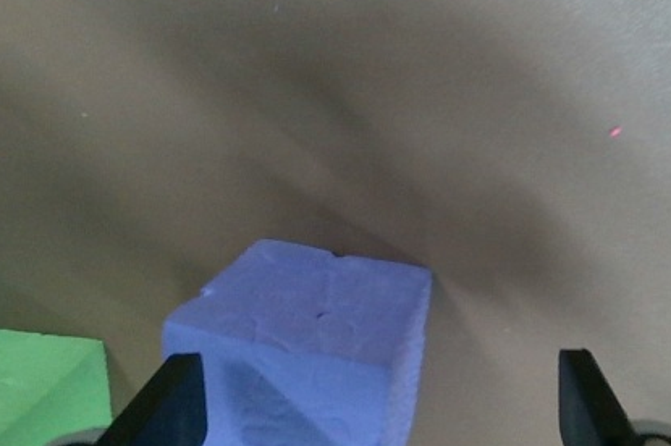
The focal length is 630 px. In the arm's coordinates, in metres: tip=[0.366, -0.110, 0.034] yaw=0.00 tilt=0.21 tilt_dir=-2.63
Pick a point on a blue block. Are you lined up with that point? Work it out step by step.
Blue block: at (308, 336)
Spot straight below the gripper: (383, 361)
Offset right in the picture: about -0.017 m
Offset up in the picture: about 0.010 m
Picture right, in the arm's axes = (cos(yaw), sin(yaw)) = (cos(0.00), sin(0.00)) = (1.000, 0.000)
Picture up, in the arm's axes = (-sin(yaw), cos(yaw)) = (0.000, 1.000)
Move = offset right * picture right + offset up * picture up = -0.017 * (1.000, 0.000) + 0.010 * (0.000, 1.000) = (-0.017, 0.010) m
Target = tip + move = (0.366, -0.110) + (-0.017, 0.010) = (0.349, -0.100) m
Distance to move = sqrt((-0.017)^2 + 0.010^2) = 0.01972 m
Lined up (within 0.02 m)? 0.01972 < 0.02, so yes
